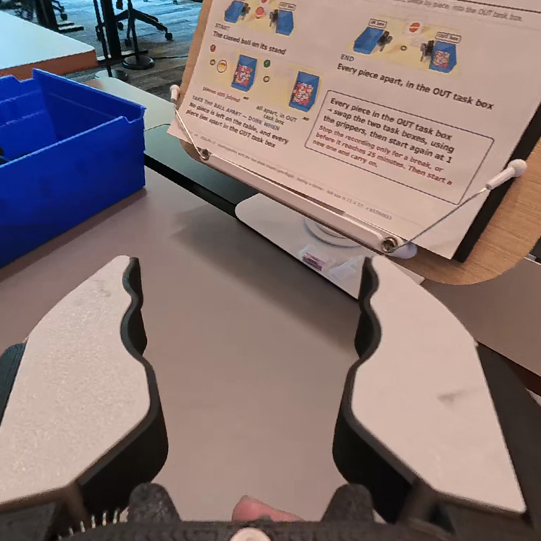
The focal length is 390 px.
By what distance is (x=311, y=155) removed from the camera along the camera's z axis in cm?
32.4

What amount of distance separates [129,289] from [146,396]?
0.039 m

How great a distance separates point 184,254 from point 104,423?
363 millimetres

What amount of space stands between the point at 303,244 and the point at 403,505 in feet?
1.256

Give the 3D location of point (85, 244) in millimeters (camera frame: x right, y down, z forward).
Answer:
(-206, -28, 422)

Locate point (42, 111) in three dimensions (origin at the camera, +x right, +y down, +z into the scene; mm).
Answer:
(-325, -224, 543)

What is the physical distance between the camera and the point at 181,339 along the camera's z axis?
34.0 centimetres

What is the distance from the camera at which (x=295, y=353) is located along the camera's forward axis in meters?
0.339

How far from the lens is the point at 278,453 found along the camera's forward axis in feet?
0.901

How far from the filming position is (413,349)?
89mm

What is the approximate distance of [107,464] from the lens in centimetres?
6.2

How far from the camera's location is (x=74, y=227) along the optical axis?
44.2 cm

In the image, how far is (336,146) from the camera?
0.315 meters

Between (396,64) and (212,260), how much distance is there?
0.243 metres

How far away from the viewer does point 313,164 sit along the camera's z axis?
322mm

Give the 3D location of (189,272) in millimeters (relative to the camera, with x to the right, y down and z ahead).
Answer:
(-86, 3, 402)
